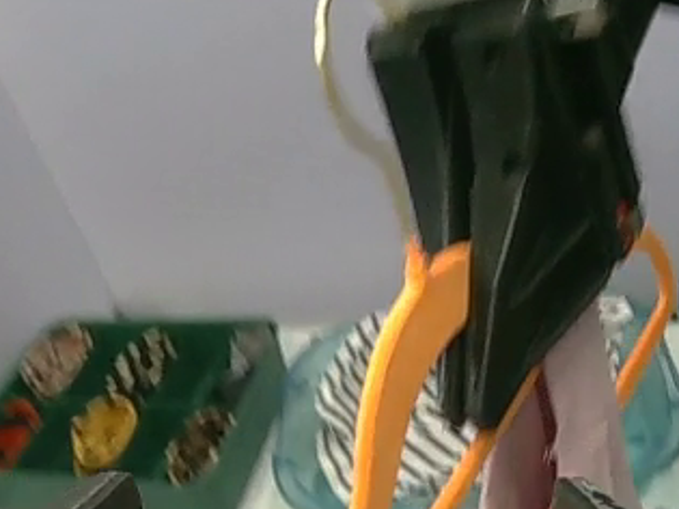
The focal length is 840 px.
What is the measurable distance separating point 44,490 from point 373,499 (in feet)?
2.298

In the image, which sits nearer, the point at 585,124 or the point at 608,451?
the point at 585,124

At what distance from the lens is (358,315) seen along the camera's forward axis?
107.8 cm

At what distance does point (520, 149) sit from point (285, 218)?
0.774 m

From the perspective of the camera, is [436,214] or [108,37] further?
[108,37]

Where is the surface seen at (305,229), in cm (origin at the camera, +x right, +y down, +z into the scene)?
(-4.0, -2.8, 102.3)

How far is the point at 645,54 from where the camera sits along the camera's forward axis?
79.1 cm

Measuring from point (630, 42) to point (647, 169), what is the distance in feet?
1.904

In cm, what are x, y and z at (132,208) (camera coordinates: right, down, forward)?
(-25.6, -5.5, 107.5)

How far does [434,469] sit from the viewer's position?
2.567ft

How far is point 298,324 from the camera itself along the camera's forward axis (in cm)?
110.7

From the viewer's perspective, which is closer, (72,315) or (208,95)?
(208,95)

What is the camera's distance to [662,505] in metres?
0.704

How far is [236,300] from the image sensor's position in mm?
1123

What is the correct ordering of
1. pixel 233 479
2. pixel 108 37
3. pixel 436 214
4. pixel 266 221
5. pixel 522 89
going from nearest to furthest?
pixel 522 89 → pixel 436 214 → pixel 233 479 → pixel 108 37 → pixel 266 221

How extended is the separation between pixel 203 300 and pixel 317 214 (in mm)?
233

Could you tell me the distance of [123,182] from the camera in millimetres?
1054

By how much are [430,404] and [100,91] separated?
0.509 meters

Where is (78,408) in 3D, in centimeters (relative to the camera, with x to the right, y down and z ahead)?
(-28.3, 16.8, 91.6)

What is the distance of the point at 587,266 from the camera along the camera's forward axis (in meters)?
0.282

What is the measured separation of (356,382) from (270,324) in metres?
0.120

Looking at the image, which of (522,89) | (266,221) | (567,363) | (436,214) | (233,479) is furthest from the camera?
(266,221)

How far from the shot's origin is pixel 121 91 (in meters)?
0.977
